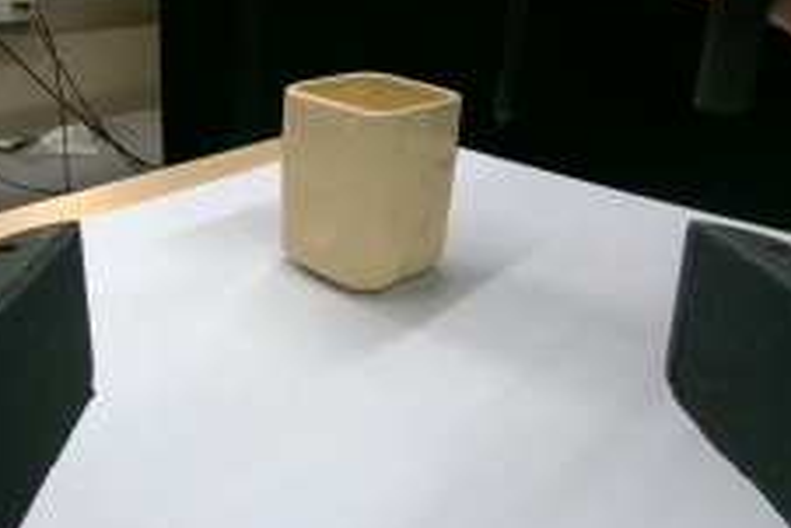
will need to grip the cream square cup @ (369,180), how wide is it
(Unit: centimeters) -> 9.7
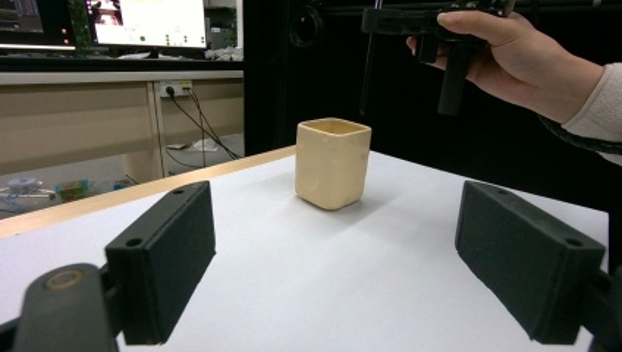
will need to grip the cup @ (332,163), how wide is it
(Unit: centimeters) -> 10.0
